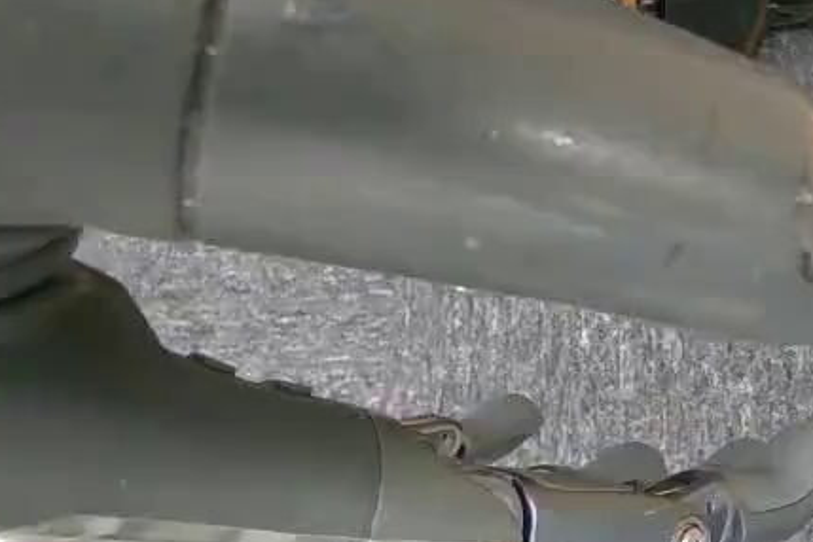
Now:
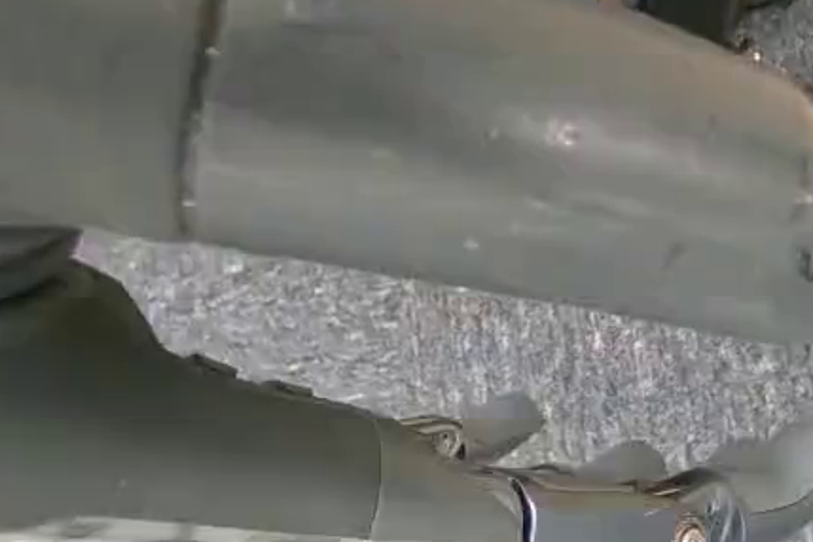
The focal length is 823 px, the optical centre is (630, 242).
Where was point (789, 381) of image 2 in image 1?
[766, 406]
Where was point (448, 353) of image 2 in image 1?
[438, 329]
